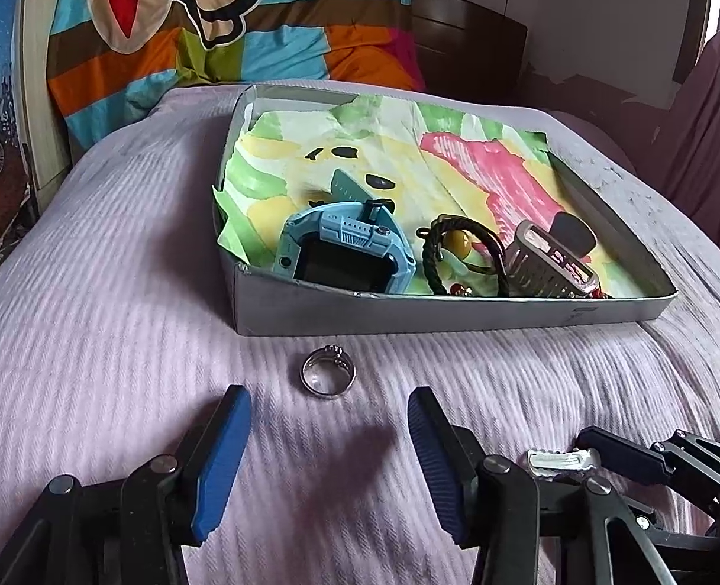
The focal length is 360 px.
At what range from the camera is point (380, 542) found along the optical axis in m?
0.091

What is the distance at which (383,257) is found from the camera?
135 millimetres

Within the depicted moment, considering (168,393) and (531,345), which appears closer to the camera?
(168,393)

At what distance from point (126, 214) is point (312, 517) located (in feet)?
0.498

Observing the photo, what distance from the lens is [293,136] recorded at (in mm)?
272

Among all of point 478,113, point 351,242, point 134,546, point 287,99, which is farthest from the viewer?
point 478,113

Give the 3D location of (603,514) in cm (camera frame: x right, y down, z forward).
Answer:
(5.3, 4.6, 5.4)

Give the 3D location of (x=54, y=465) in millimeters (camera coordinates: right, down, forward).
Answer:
(-79, 45, 62)

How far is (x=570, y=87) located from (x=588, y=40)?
0.249 metres

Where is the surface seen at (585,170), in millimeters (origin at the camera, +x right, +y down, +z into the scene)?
(297, -159, 391)

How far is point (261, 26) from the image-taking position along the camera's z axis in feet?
3.074

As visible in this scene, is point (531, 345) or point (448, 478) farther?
point (531, 345)

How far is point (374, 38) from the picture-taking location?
1072mm

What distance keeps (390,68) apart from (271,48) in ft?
1.299

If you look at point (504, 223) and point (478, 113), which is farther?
point (478, 113)

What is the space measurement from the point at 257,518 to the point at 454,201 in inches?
9.57

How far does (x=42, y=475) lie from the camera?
0.058 meters

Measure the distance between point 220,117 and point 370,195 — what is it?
0.581 feet

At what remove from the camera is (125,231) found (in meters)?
0.136

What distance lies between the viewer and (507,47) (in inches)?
52.55

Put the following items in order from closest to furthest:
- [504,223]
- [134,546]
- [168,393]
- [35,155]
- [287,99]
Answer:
[134,546] < [168,393] < [504,223] < [287,99] < [35,155]

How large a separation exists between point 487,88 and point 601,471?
5.764 ft

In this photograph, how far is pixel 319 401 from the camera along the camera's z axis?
0.406 ft
